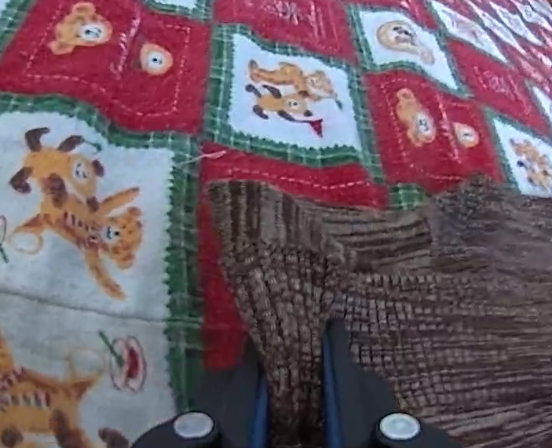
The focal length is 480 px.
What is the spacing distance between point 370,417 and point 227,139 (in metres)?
0.132

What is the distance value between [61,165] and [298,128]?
0.352 feet

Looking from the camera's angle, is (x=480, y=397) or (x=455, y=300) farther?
(x=455, y=300)

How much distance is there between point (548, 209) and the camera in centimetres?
24.3

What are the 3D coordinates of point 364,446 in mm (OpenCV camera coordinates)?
(15, 39, 76)

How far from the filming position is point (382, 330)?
142 mm

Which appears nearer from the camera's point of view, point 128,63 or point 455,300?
point 455,300

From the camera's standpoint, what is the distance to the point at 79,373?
0.368ft

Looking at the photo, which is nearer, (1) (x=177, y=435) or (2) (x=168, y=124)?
(1) (x=177, y=435)

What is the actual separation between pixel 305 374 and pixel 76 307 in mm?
64

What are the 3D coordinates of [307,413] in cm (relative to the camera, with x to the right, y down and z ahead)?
(0.7, 4.3, 10.3)

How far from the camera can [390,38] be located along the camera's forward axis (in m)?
0.306

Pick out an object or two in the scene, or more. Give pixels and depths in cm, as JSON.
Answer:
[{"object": "brown knitted sweater", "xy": [508, 329], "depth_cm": 16.9}]

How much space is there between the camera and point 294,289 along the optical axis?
12.4 centimetres

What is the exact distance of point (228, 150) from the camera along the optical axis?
186 millimetres

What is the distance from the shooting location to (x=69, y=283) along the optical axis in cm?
12.5

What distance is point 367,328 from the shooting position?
0.140m

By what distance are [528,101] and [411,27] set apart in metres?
0.119
